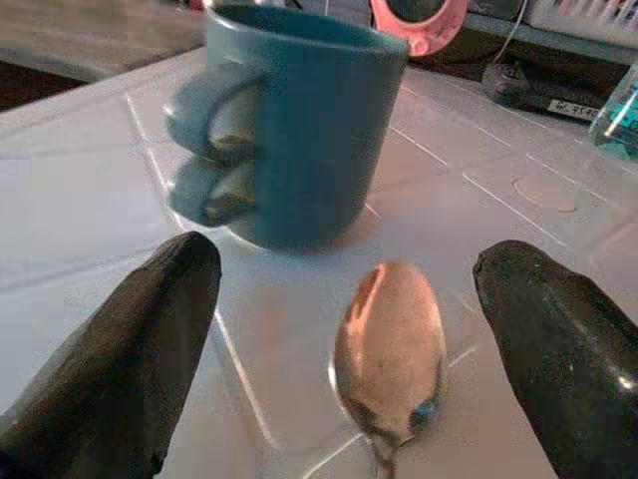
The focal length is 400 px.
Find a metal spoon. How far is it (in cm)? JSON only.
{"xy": [391, 348], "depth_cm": 13.0}
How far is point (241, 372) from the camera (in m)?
0.130
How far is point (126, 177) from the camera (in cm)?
21.1
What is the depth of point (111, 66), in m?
0.367
